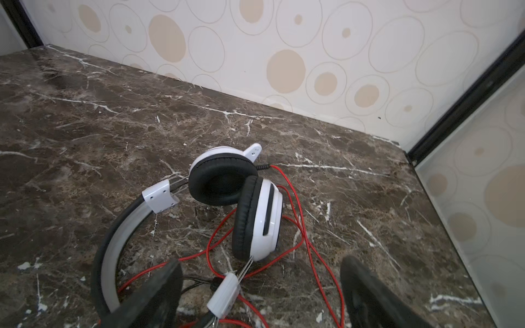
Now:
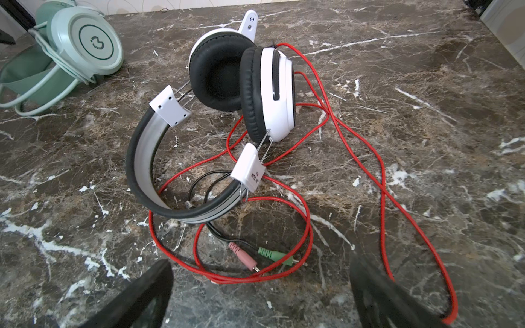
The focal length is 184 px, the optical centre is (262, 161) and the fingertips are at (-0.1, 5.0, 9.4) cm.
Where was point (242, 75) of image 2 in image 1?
[240, 206]
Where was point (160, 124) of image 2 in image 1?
[144, 211]
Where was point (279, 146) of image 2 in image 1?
[257, 261]
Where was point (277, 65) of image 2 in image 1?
[271, 202]
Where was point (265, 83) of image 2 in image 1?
[259, 219]
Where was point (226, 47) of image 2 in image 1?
[231, 167]
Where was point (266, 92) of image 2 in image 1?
[258, 228]
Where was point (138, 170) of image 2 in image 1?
[105, 265]
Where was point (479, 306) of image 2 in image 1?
out of view
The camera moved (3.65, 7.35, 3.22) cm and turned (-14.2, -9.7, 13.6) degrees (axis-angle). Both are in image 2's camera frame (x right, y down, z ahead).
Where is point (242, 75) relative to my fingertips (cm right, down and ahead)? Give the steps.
In image 1: (240, 206)
Lens distortion: small, but non-square pixels can throw off triangulation
Depth ≈ 17.8 cm
Right of the camera ≈ -1.9 cm
Down from the camera ≈ -7.8 cm
Offset = (right, down, depth) − fingertips = (-1.9, -7.8, 17.8) − (-0.1, 5.0, 9.4) = (-1.8, -12.8, 8.4) cm
Would the fingertips close on that exact spot? no
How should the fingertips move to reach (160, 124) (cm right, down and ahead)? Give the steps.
In image 1: (144, 211)
Lens distortion: small, but non-square pixels can throw off triangulation
Depth ≈ 24.7 cm
Right of the camera ≈ -13.7 cm
Down from the camera ≈ -4.7 cm
Offset = (right, down, depth) − fingertips = (-13.7, -4.7, 24.7) − (-0.1, 5.0, 9.4) = (-13.6, -9.7, 15.3) cm
Would the fingertips close on that exact spot? no
